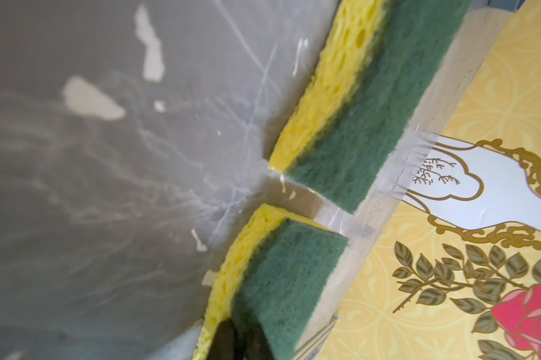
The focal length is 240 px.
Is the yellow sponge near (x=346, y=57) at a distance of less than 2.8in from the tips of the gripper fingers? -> no
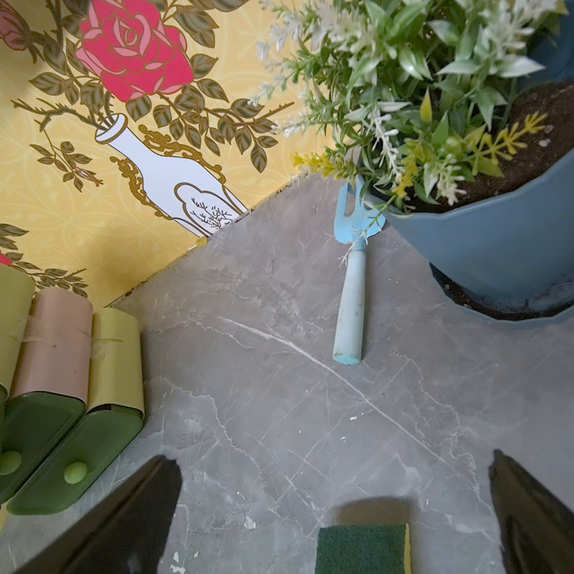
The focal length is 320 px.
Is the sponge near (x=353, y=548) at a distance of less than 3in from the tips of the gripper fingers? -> no
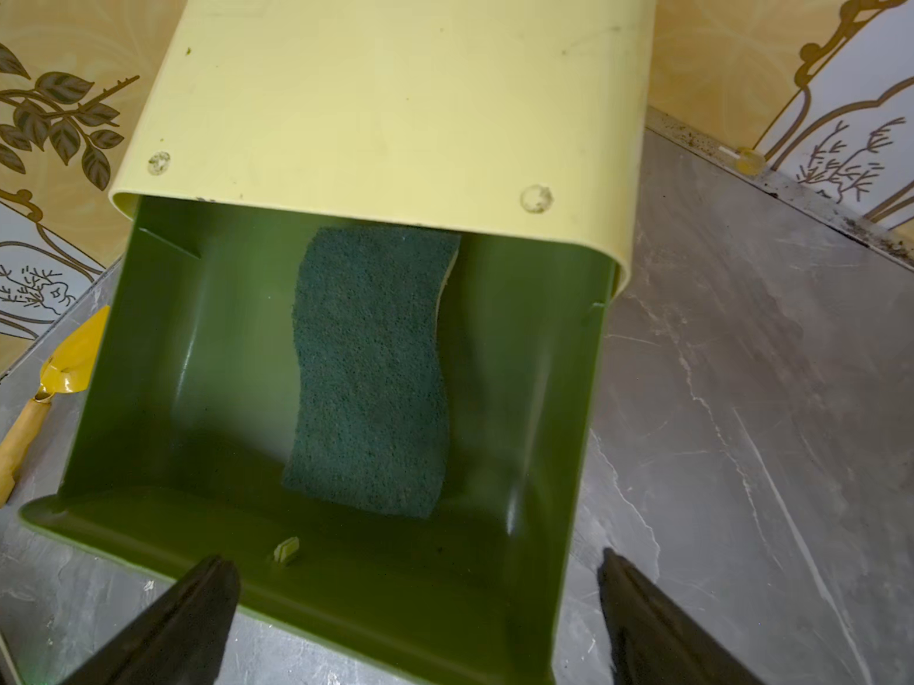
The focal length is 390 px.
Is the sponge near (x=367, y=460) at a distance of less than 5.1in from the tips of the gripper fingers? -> yes
